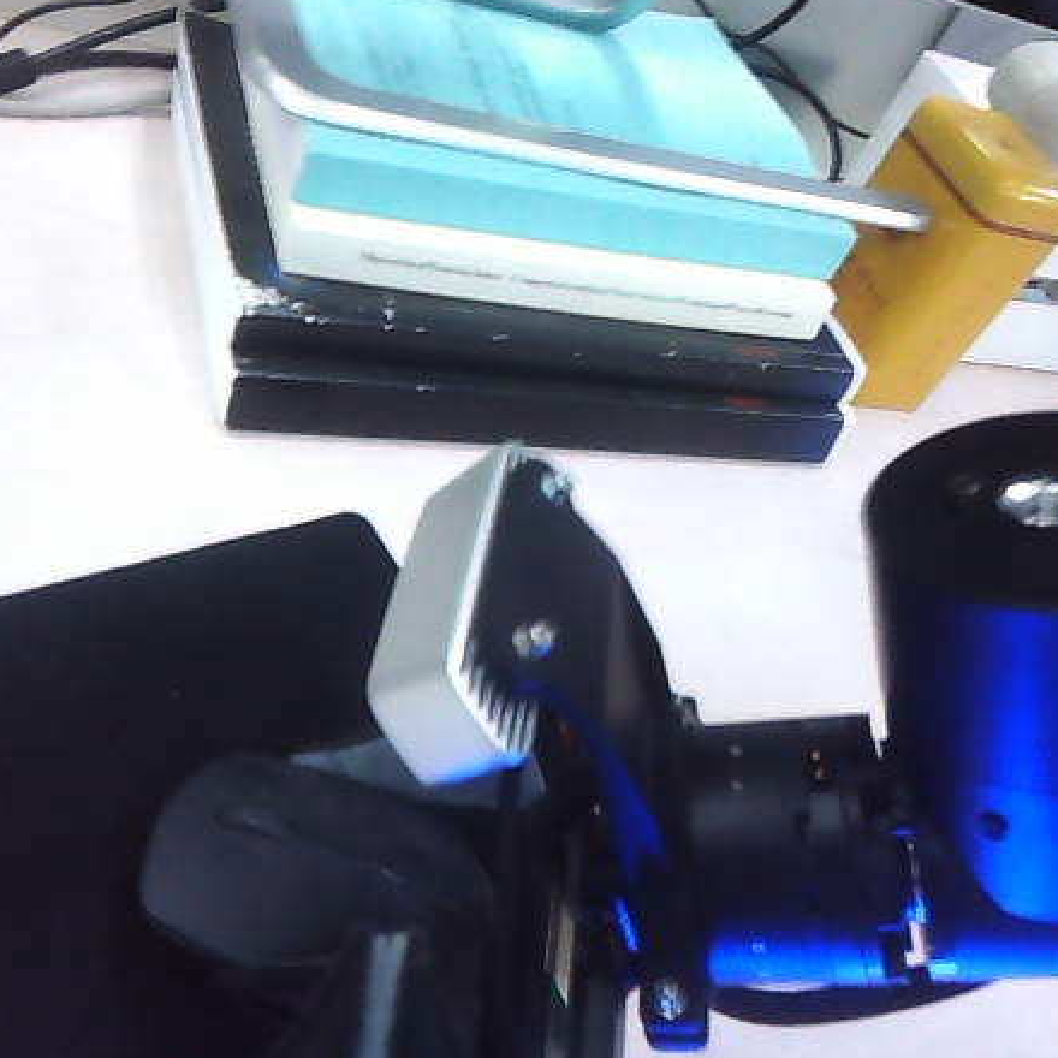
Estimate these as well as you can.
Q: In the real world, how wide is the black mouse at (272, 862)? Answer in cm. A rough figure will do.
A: The black mouse at (272, 862): about 5 cm.
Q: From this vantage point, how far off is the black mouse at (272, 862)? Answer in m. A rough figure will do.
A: Roughly 0.27 m.
